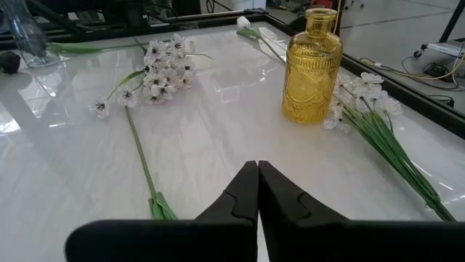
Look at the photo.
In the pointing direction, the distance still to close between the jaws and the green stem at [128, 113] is 0.224 meters.
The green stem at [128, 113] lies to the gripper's left.
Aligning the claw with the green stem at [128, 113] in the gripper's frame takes 0.164 meters left and 0.037 meters down.
